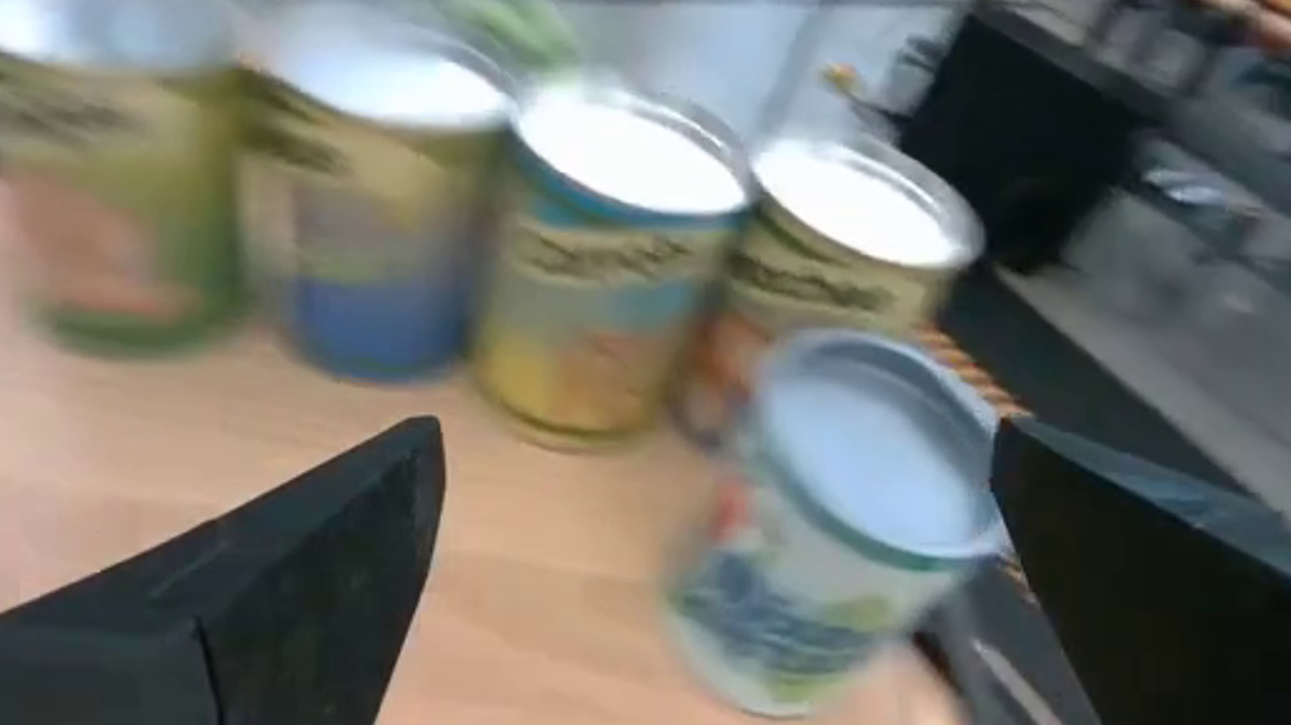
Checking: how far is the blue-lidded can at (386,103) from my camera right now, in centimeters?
That's 20.5 cm.
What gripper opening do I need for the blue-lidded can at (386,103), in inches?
Maybe 2.6 in.
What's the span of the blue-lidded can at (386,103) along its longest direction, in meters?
Best guess, 0.108 m.
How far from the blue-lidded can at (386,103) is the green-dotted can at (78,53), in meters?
Just about 0.067 m.
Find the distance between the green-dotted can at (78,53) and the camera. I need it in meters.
Around 0.182 m.
